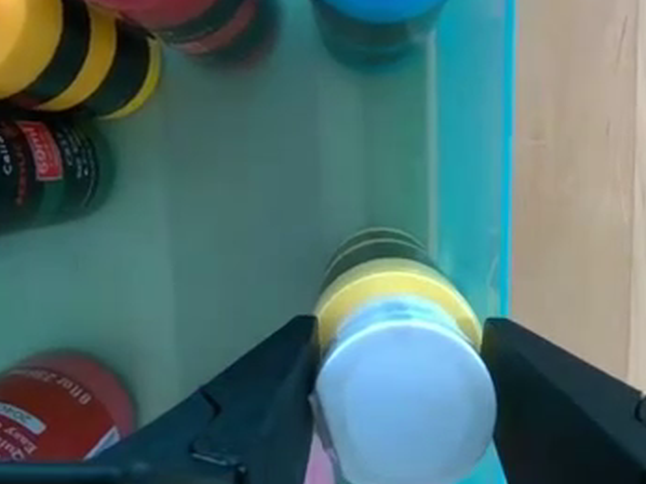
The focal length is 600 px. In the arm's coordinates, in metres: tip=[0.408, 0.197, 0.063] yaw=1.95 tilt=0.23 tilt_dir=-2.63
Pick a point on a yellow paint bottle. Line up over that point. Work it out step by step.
Yellow paint bottle: at (404, 388)
Spot straight below the gripper: (398, 343)
Error right in the image ≈ -0.001 m
Error up in the image ≈ 0.001 m
Image right, in the arm's axes = (cos(yaw), sin(yaw)) = (cos(1.95), sin(1.95)) = (-0.370, 0.929)
Image up, in the arm's axes = (-sin(yaw), cos(yaw)) = (-0.929, -0.370)
Move = error right * image right + error up * image up = -0.001 * (-0.370, 0.929) + 0.001 * (-0.929, -0.370) = (-0.001, -0.001) m
Goal = tip + move = (0.408, 0.197) + (-0.001, -0.001) = (0.407, 0.196) m
Distance to move = sqrt((-0.001)^2 + (-0.001)^2) = 0.001 m
Lined up before the move (within 0.02 m)? 0.001 < 0.02, so yes
